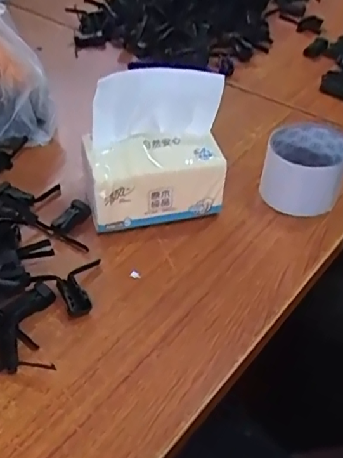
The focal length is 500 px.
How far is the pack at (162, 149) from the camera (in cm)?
51.3
